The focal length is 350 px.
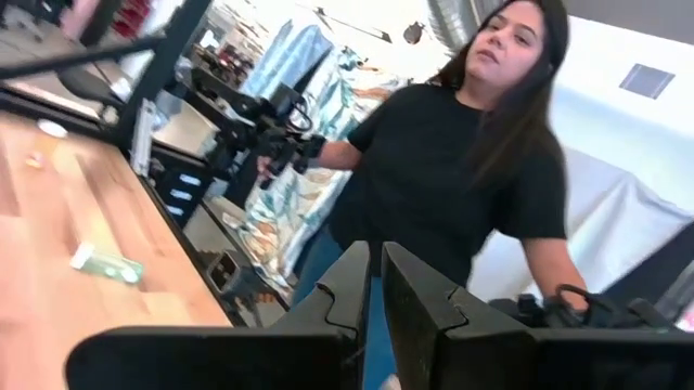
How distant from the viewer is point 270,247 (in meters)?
2.702

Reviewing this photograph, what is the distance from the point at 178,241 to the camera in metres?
0.520

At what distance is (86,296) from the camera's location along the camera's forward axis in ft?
1.101

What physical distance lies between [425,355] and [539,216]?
0.629 m

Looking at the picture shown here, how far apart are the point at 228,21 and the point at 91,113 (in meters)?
4.384

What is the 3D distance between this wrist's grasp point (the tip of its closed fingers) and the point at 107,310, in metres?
0.345

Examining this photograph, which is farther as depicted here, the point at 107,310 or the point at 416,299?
the point at 107,310

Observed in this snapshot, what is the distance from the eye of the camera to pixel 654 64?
2121 mm

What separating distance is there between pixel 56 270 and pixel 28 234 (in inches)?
2.24

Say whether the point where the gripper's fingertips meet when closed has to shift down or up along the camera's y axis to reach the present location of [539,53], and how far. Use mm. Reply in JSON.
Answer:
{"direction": "up", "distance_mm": 291}

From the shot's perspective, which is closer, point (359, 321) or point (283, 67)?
point (359, 321)

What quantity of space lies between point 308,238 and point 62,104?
77.85 inches

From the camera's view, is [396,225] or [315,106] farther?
[315,106]

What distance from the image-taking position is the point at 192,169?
81.6cm

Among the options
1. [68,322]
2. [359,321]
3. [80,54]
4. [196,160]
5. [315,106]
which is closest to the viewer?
[359,321]

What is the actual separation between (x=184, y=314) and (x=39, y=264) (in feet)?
0.473

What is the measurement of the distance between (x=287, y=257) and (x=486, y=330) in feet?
8.445

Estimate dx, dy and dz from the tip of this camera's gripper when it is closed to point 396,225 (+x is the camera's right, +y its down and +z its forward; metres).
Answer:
(0.084, 0.037, 0.592)

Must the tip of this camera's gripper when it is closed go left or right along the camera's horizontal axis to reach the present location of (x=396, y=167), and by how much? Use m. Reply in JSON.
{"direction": "right", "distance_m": 0.085}

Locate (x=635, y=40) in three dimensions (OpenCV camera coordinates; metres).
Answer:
(1.811, -0.995, 2.194)

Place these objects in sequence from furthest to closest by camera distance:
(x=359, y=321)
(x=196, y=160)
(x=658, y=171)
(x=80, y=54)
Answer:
(x=658, y=171), (x=196, y=160), (x=80, y=54), (x=359, y=321)

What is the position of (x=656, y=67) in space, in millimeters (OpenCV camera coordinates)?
(1867, -792, 2110)

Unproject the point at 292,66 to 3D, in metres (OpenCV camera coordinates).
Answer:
(-0.466, -1.076, 2.869)

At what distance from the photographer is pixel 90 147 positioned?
0.609 metres

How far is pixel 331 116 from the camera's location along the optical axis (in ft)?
8.677

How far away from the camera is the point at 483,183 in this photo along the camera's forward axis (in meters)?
0.650

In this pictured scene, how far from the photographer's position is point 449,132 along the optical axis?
69.2 cm
